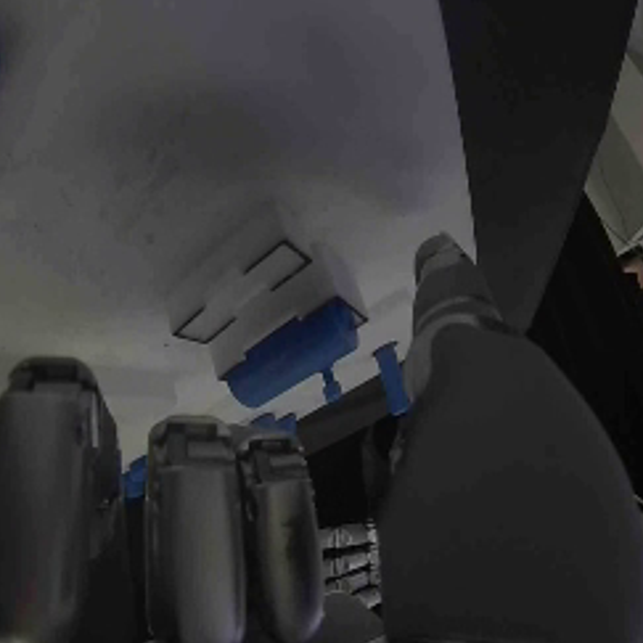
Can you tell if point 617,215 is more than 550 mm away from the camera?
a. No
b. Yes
b
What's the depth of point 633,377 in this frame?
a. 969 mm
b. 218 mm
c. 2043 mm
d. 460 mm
a
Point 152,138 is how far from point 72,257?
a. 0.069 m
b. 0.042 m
b
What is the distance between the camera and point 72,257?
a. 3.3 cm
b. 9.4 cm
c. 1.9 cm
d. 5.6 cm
b
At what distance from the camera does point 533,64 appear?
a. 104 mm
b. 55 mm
a
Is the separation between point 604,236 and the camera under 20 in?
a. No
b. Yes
a
